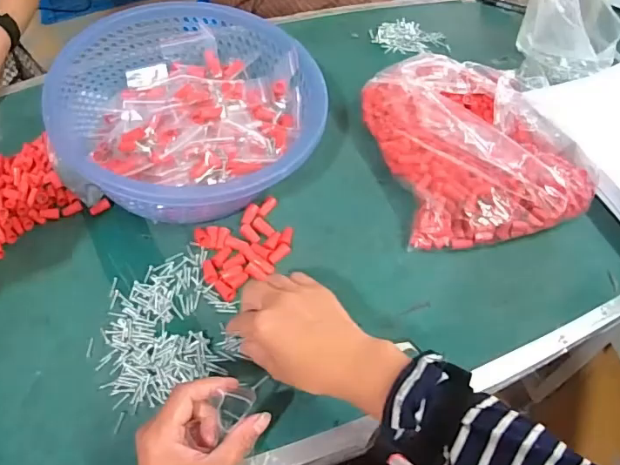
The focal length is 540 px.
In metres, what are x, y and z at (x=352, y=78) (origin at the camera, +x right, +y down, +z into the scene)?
(0.059, -0.205, 0.694)

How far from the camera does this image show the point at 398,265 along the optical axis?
518 millimetres

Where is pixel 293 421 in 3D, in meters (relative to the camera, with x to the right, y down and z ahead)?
(-0.011, 0.155, 0.421)

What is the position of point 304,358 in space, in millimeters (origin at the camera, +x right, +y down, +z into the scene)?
(-3, 88, 368)

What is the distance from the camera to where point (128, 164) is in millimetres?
510

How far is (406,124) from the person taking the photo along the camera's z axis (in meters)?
0.59

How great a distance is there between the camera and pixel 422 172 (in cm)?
55.1

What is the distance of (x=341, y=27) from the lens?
0.77 meters

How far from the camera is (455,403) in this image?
332mm

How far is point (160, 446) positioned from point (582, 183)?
512 millimetres

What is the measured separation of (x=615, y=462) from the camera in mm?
1117

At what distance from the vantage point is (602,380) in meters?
1.21

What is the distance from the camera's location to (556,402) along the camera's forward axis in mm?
1166
